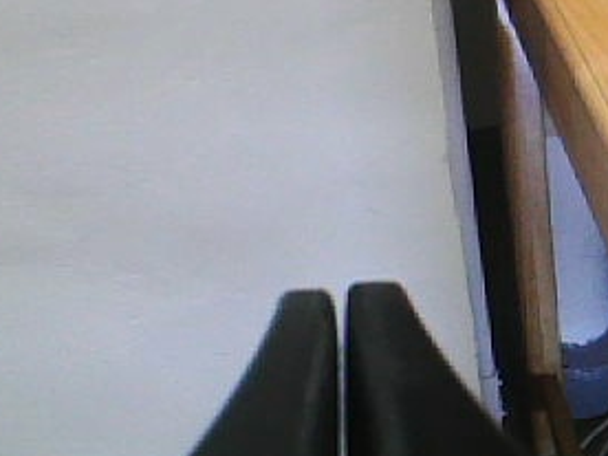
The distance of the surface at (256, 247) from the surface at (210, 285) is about 5.2 cm.
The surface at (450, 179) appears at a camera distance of 82.6 cm.
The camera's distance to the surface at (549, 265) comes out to 115.1 cm.
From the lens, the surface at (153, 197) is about 82.6 cm away.
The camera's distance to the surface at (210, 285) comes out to 87.9 cm.
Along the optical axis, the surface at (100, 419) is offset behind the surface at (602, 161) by 43.1 cm.
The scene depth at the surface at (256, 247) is 85.9 cm.
